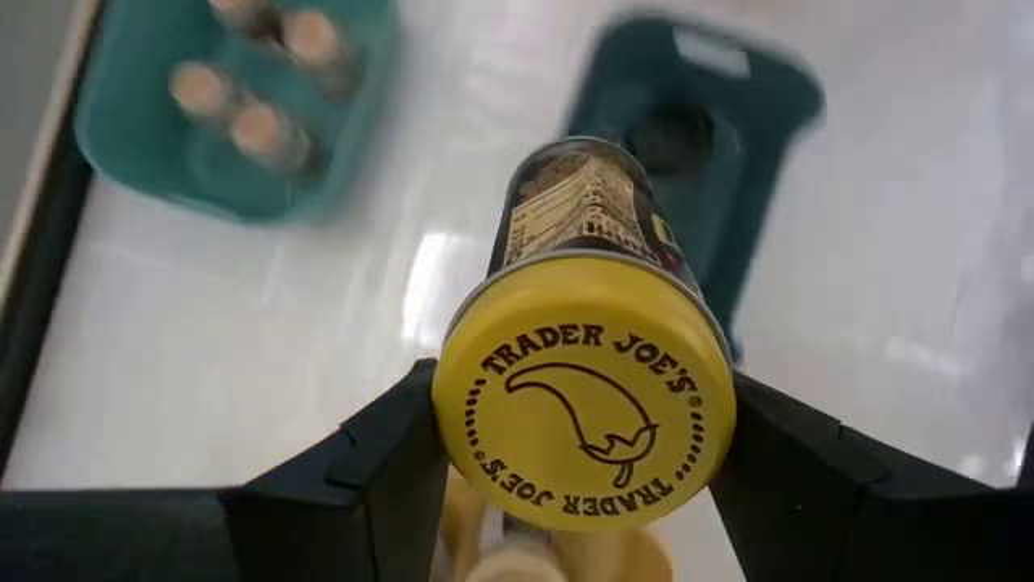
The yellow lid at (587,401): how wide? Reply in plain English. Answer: I'd estimate 4.5 centimeters.
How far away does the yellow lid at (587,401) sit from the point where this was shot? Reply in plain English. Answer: It's 7.8 centimeters away.
